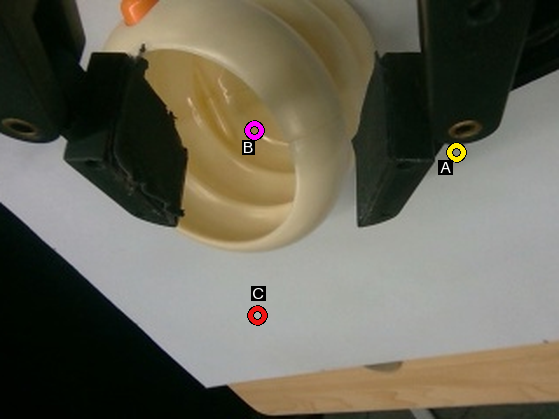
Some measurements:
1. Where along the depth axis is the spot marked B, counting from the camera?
I'd say 20.9 cm.
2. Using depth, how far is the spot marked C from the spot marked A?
Best guess: 23.7 cm.
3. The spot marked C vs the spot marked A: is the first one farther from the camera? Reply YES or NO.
YES
